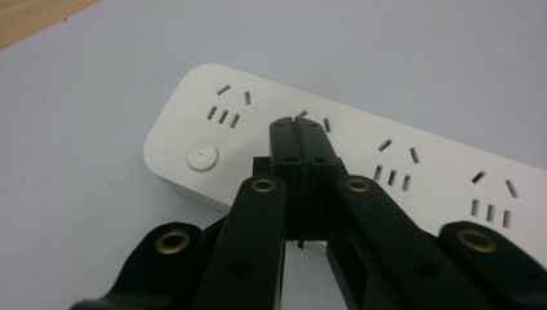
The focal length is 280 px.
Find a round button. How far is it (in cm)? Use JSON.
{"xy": [201, 155], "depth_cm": 13.0}
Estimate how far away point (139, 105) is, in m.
0.181
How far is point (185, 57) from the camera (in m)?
0.194
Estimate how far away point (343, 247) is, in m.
0.073
